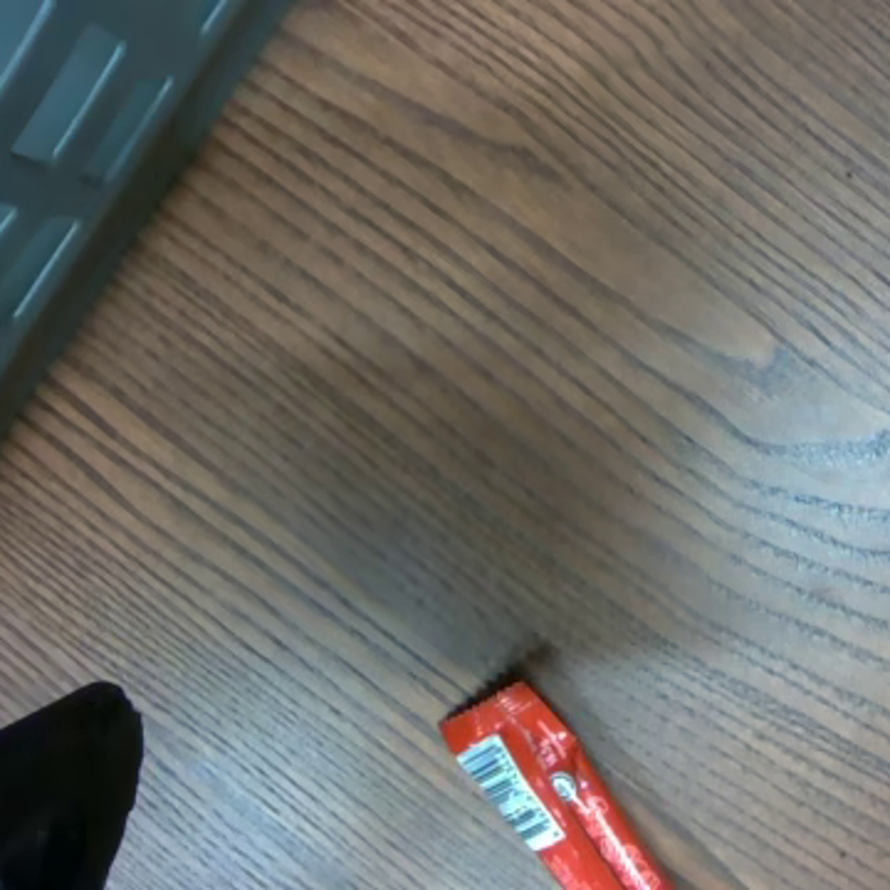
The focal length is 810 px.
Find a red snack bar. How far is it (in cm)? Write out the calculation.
Pixel: (510, 740)
Endpoints: (520, 833), (594, 771)
Span in the image = √((594 - 520)² + (833 - 771)²) = 97 px
Real span ≈ 2.7 cm
Depth = focal length × real span / span in the image = 810 × 2.7 / 97 = 22.5 cm
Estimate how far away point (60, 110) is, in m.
0.145
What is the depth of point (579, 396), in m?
0.216
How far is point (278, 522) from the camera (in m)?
0.223
